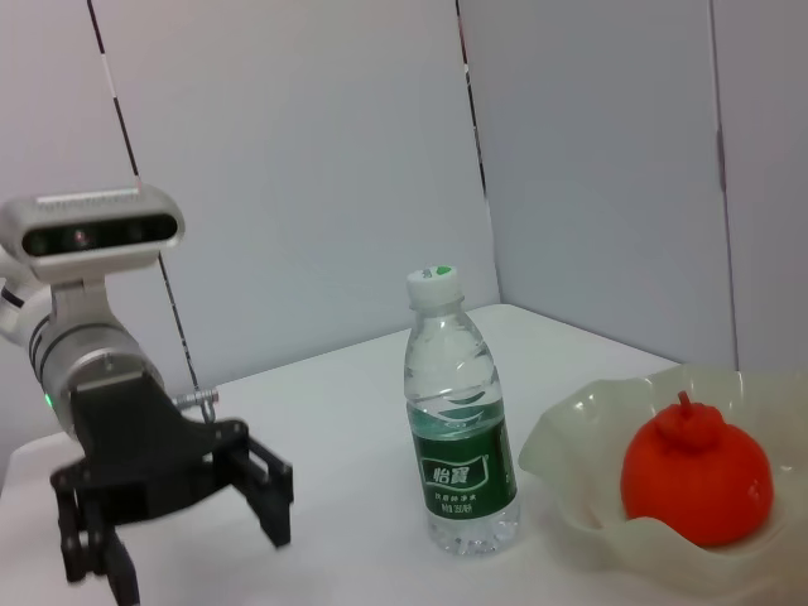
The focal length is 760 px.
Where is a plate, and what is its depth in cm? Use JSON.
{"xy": [594, 493], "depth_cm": 49.6}
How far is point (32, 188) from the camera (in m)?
0.776
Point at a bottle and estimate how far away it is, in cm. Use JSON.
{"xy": [458, 437], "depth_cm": 44.9}
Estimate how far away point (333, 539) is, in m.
0.525
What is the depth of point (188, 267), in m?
0.850
